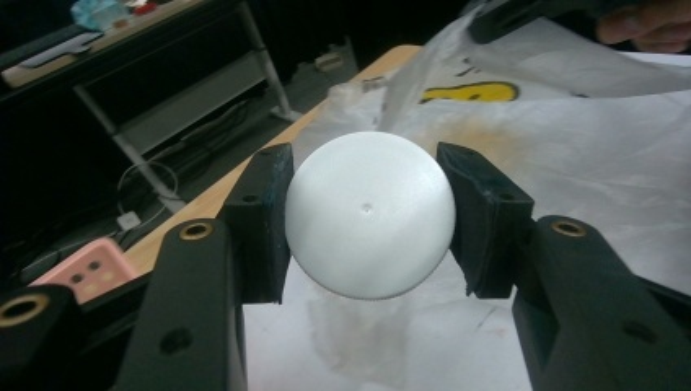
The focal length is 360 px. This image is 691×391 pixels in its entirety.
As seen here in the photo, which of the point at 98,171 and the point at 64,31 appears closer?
the point at 64,31

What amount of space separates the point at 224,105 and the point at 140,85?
0.483m

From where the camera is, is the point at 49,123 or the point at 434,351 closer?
the point at 434,351

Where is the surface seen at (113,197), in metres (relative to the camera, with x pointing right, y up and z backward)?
(-1.037, -0.007, -1.565)

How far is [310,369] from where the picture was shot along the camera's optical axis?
26.2 centimetres

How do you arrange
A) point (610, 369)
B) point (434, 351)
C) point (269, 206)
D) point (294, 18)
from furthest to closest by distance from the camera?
point (294, 18)
point (434, 351)
point (269, 206)
point (610, 369)

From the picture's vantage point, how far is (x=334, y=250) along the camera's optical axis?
0.087 m

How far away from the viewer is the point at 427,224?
3.45 inches

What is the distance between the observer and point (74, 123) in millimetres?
1320

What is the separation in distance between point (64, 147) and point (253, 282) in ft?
5.538

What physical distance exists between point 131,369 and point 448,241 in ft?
0.232

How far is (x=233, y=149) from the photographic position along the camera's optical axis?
72.02 inches

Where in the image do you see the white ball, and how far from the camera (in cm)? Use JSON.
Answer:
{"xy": [370, 214], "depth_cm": 8.6}

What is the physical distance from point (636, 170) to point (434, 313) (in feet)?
0.749

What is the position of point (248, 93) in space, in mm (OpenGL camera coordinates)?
(-574, 604, -2076)

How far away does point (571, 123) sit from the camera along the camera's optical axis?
378mm

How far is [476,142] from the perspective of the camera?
1.276 feet

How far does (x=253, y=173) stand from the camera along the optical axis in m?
0.089
